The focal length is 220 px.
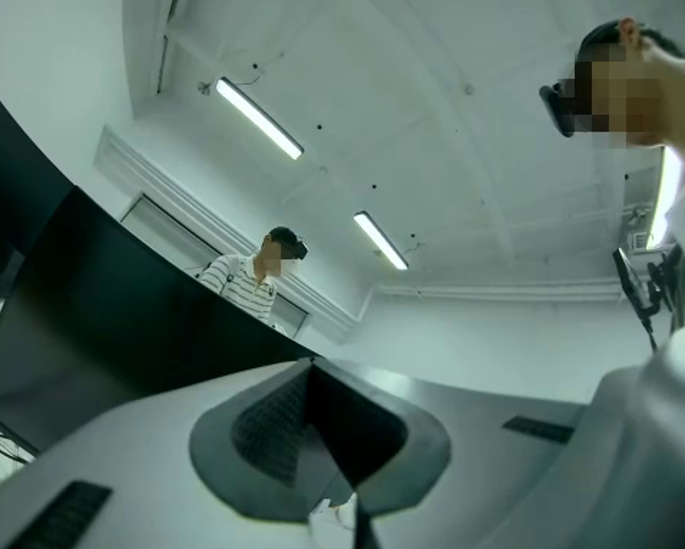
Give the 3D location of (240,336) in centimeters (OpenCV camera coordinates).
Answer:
(-13.0, 8.3, 25.7)

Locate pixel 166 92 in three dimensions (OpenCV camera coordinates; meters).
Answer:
(-2.756, -2.948, 2.057)

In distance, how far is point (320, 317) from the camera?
420.8 centimetres

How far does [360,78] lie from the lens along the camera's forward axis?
168.7cm

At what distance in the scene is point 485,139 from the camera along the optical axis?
1792 millimetres

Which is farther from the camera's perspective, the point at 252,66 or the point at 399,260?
the point at 399,260

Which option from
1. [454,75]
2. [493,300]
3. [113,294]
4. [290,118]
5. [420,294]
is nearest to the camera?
[113,294]

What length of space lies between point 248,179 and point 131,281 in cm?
350.0

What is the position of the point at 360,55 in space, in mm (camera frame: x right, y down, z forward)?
(259, -2049, 1472)

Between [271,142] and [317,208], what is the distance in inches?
52.22

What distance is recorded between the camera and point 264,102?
2.17 metres

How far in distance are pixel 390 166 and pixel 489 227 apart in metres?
1.58

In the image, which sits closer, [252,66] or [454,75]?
[454,75]

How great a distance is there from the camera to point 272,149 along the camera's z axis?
276.3 centimetres

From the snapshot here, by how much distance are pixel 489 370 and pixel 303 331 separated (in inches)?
119.57

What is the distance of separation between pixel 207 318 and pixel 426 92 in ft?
7.67

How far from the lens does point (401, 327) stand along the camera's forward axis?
3856 mm

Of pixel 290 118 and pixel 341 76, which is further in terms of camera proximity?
pixel 290 118

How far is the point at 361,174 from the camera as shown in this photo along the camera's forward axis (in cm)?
278.7

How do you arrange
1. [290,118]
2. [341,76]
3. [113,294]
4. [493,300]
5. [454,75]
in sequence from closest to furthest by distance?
[113,294] < [454,75] < [341,76] < [290,118] < [493,300]

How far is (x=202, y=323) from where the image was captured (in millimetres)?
228

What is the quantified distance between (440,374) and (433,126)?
3183 mm

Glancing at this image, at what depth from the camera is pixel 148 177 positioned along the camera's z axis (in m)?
2.03
